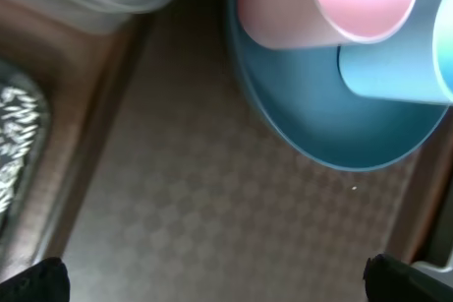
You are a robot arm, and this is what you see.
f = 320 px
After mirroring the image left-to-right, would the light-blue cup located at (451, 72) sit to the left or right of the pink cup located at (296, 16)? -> left
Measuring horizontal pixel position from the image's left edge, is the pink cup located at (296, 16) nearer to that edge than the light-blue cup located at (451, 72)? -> yes
